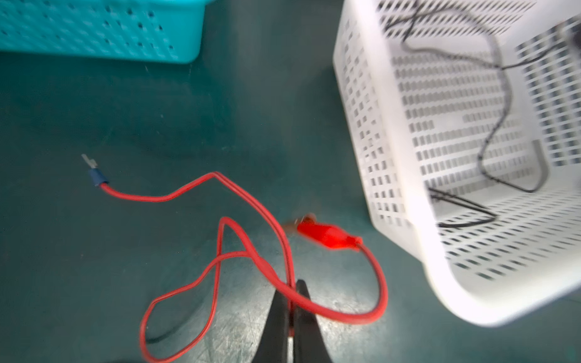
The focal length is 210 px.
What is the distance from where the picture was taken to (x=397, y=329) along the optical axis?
0.22 meters

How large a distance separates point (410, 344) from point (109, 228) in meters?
0.30

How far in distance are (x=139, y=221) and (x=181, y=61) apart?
138 mm

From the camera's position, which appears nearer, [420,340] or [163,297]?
[163,297]

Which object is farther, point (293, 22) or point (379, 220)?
point (293, 22)

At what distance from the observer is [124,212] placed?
0.17m

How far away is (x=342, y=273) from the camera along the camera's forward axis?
0.692 feet

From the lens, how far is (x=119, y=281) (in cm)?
16.7

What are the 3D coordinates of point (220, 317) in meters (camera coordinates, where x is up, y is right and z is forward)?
(-0.108, -0.059, 0.181)

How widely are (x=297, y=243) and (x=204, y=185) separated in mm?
101

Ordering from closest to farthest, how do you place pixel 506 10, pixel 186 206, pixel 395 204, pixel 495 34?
pixel 395 204 < pixel 186 206 < pixel 506 10 < pixel 495 34

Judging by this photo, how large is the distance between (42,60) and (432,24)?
39.3cm

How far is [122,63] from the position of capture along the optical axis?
0.624ft

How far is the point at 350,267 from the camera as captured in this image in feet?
0.70

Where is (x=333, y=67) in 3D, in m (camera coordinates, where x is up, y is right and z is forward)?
(0.123, 0.049, 0.241)

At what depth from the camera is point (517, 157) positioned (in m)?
0.28

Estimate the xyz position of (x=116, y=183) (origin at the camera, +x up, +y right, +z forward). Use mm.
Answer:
(-2, -147, 176)

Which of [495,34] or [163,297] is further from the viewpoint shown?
[495,34]

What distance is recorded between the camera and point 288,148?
0.22 meters

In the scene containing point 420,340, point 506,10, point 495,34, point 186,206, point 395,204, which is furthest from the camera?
point 495,34

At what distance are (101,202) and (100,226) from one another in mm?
18

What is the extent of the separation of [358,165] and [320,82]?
9.7cm

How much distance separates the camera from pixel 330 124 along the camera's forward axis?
9.07 inches
